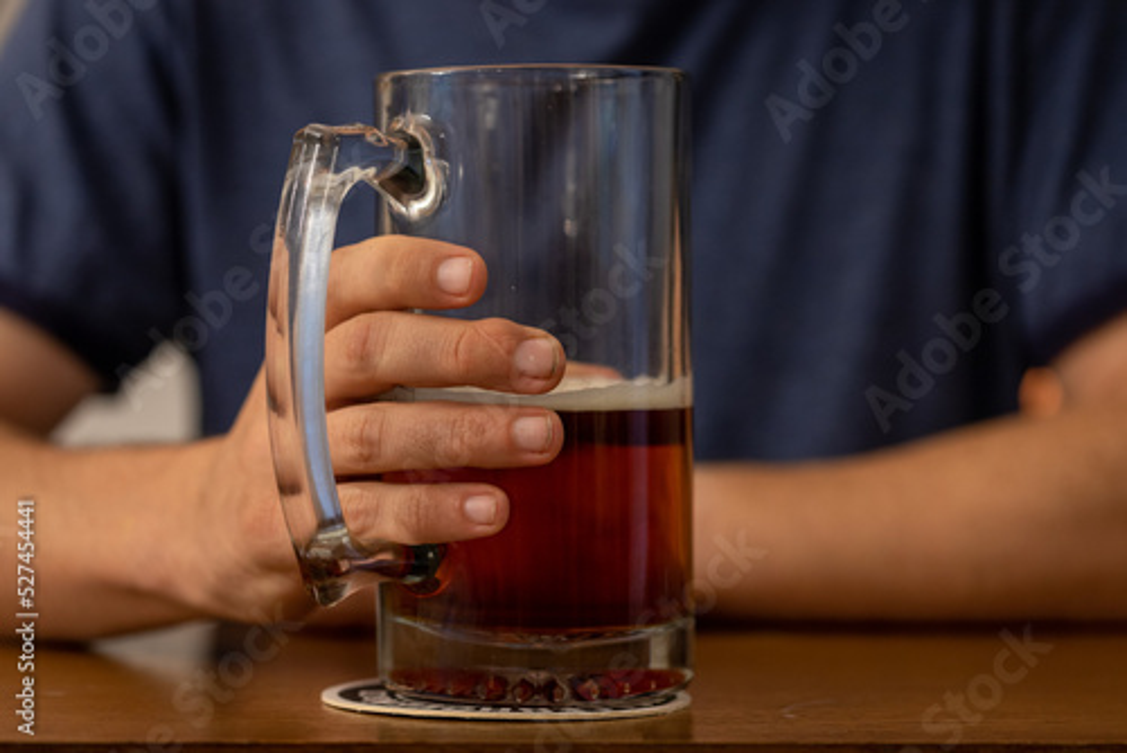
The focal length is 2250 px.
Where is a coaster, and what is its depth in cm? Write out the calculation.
Position in the image: (465, 711)
Edge pixels: (321, 697), (686, 706)
Size in pixels = √((686 - 321)² + (706 - 697)²) = 365 px
True size ≈ 10.6 cm
Distance = focal length × true size / size in pixels = 2250 × 10.6 / 365 = 65.3 cm
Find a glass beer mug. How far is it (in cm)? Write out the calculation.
Position in the image: (614, 400)
Edge pixels: (501, 71), (533, 702)
Size in pixels = √((533 - 501)² + (702 - 71)²) = 632 px
True size ≈ 17.7 cm
Distance = focal length × true size / size in pixels = 2250 × 17.7 / 632 = 63.0 cm
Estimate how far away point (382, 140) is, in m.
0.627
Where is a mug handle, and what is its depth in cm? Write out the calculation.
Position in the image: (307, 350)
Edge pixels: (325, 603), (334, 129)
Size in pixels = √((334 - 325)² + (603 - 129)²) = 474 px
True size ≈ 12.9 cm
Distance = focal length × true size / size in pixels = 2250 × 12.9 / 474 = 61.2 cm
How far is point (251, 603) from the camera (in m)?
0.795
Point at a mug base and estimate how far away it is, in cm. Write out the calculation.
Position in the image: (537, 666)
Edge pixels: (382, 666), (690, 668)
Size in pixels = √((690 - 382)² + (668 - 666)²) = 308 px
True size ≈ 8.8 cm
Distance = focal length × true size / size in pixels = 2250 × 8.8 / 308 = 64.3 cm
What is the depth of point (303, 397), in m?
0.610
